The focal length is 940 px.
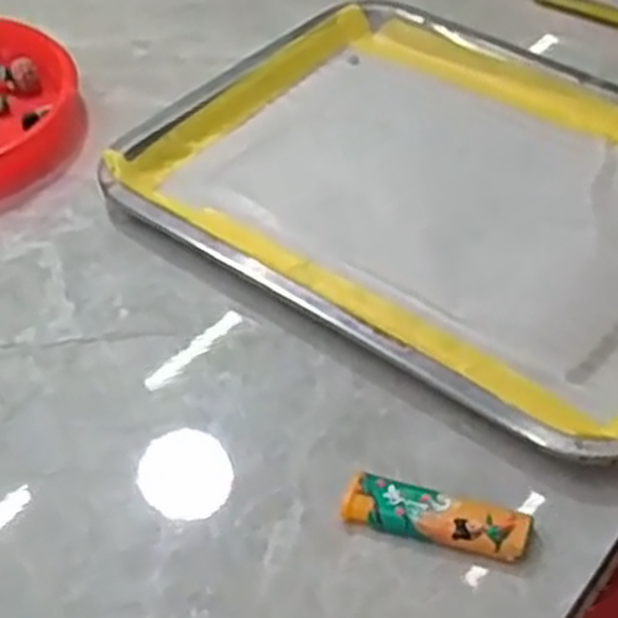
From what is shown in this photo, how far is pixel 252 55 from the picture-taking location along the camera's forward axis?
0.65 meters

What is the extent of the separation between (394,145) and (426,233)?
0.09 m

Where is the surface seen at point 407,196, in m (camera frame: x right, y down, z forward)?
(0.056, -0.061, 0.536)

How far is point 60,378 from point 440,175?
0.783ft

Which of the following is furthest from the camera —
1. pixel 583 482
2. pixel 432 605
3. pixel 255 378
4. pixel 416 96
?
pixel 416 96

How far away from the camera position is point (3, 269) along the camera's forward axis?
1.705ft

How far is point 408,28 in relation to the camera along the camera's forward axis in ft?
2.18

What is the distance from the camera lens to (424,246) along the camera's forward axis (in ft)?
1.65

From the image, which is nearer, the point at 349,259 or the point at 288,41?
the point at 349,259

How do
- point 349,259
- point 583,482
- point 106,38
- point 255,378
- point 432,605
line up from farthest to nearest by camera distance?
point 106,38
point 349,259
point 255,378
point 583,482
point 432,605

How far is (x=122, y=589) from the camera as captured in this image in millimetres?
372

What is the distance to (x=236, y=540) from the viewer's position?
390 mm

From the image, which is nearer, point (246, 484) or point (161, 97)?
point (246, 484)

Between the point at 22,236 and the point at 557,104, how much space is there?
0.33 meters

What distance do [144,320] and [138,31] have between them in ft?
0.98

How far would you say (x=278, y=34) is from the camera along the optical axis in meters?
0.67

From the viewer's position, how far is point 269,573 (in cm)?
37.6

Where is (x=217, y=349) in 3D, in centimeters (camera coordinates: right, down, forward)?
(-4.4, 2.1, 46.7)

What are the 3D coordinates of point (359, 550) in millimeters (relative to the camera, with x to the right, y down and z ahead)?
(21, 100, 380)

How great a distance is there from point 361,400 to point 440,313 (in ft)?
0.21

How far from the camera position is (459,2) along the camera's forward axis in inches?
27.31

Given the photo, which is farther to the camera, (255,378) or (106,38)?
(106,38)

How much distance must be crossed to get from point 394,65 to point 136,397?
31.4 centimetres
